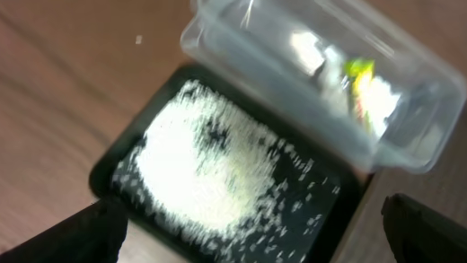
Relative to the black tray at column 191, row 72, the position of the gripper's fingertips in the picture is lower.
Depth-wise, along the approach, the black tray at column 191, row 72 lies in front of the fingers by 30.2 cm.
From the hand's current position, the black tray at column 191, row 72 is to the left.
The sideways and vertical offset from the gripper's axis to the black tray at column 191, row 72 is 8.2 cm left and 5.8 cm down.
